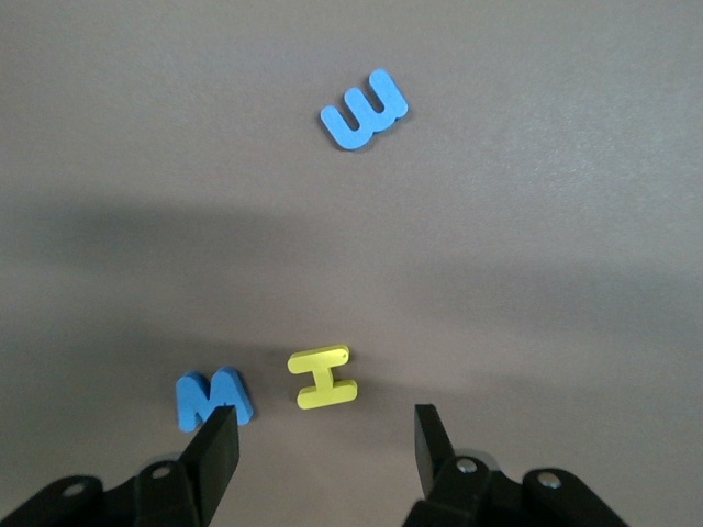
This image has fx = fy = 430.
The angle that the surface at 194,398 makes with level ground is 2 degrees.
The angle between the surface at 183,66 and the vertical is 90 degrees.
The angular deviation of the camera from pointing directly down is 10 degrees.
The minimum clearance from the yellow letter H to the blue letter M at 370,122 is 96 millimetres.
